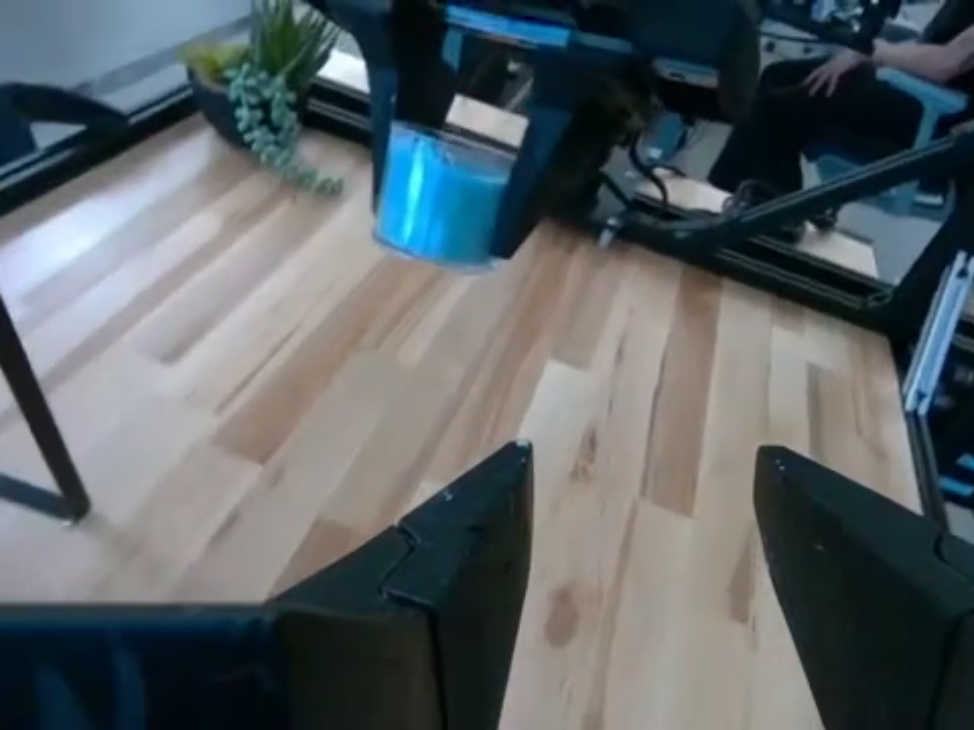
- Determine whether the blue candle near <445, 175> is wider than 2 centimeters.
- Yep.
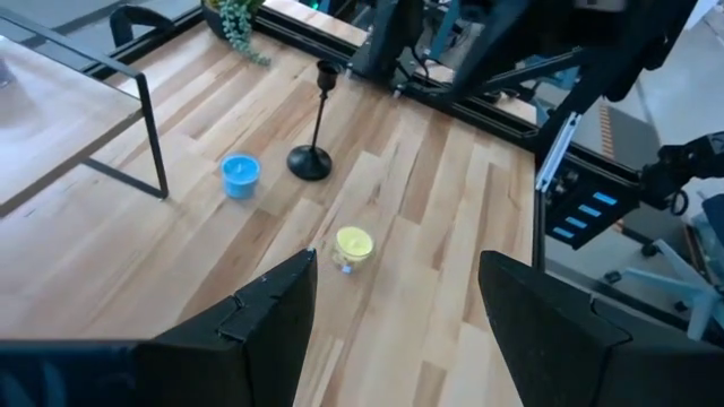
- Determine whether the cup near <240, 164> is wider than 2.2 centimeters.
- Yep.
